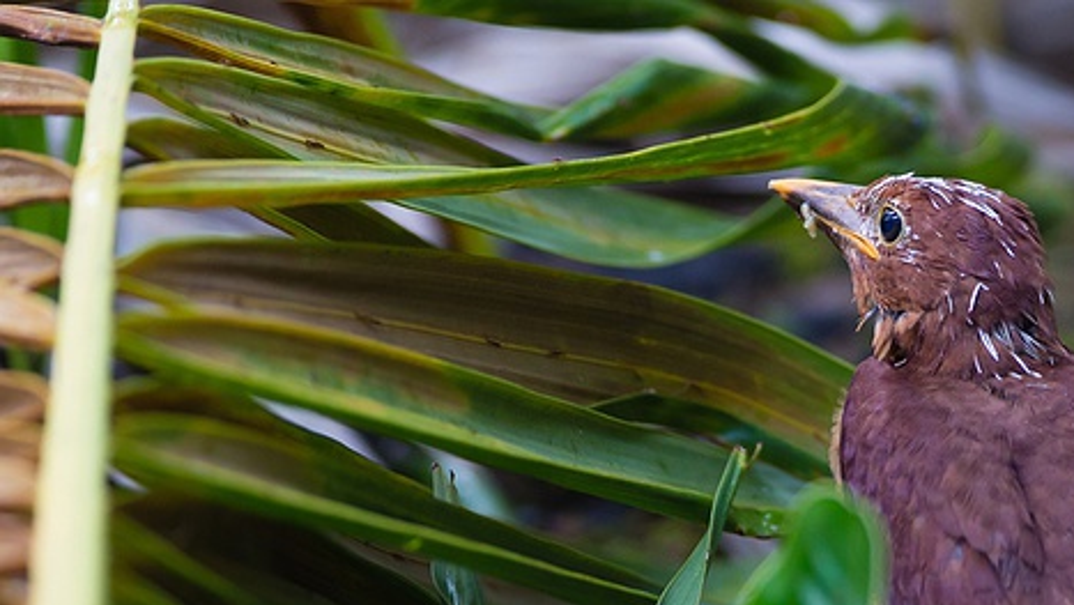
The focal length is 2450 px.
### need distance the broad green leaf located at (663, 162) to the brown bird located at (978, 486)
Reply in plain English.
10.0cm or so.

